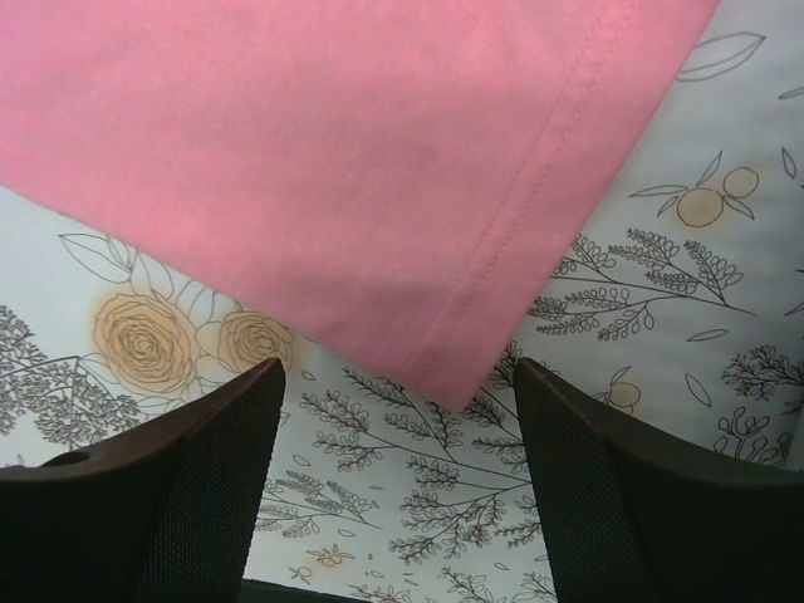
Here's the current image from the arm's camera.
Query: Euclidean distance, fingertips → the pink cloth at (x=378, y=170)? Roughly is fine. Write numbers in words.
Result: Six centimetres.
